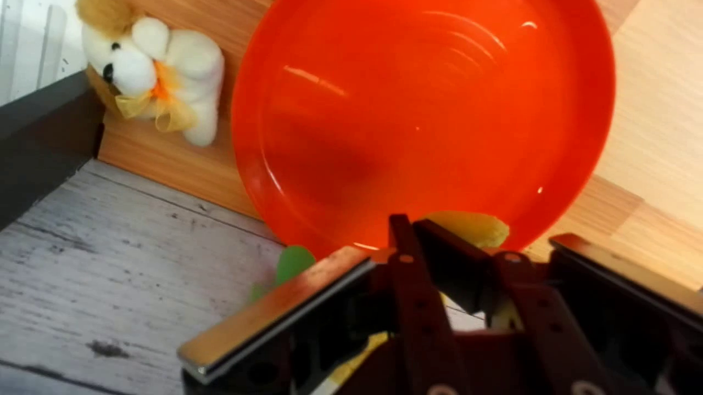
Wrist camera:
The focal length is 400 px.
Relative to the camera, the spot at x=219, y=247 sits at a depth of 20.5 centimetres.
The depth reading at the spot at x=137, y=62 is 16.7 centimetres.
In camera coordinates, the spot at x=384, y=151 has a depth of 22.0 centimetres.
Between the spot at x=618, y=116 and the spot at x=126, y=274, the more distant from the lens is the spot at x=618, y=116.
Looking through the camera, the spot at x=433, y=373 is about 7.3 centimetres away.
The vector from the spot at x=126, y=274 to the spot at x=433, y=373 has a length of 14.3 centimetres.
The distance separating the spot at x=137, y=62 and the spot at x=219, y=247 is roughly 9.2 centimetres.
